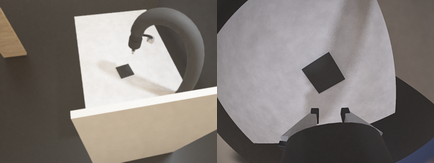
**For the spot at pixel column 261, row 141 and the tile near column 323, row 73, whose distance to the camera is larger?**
The farther one is the spot at pixel column 261, row 141.

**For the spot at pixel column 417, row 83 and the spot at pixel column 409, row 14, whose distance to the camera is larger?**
The farther one is the spot at pixel column 417, row 83.

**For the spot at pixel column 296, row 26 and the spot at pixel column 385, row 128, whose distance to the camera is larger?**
The farther one is the spot at pixel column 385, row 128.

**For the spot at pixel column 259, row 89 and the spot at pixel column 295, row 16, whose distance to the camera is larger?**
The farther one is the spot at pixel column 259, row 89.

